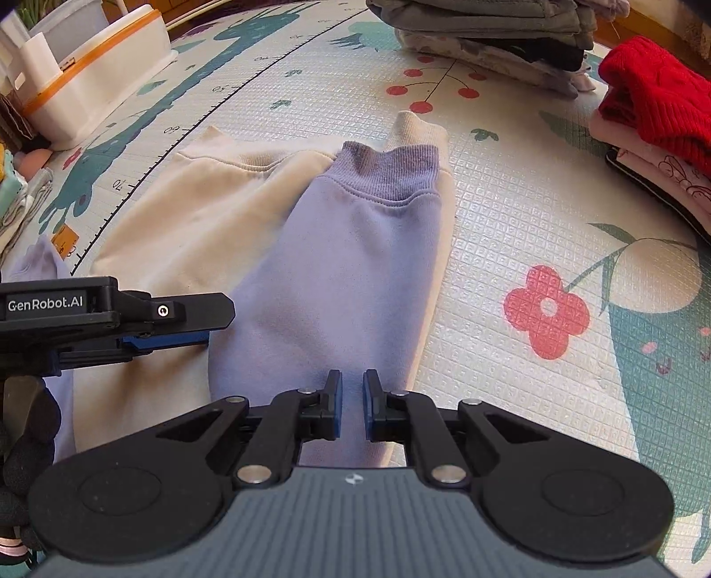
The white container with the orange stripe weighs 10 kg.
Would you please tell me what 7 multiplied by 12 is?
7 multiplied by 12 is 84.
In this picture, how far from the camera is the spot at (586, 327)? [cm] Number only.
16.9
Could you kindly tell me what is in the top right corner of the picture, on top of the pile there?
A folded red knitted garment.
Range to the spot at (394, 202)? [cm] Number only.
20.5
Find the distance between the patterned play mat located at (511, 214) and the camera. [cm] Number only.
21.4
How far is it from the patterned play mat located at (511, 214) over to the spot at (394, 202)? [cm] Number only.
8.8
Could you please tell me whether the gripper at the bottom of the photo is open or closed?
Slightly open.
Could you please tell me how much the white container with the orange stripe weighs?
The white container with the orange stripe weighs 10 kg.
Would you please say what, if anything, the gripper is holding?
The gripper doesn't appear to be holding anything.
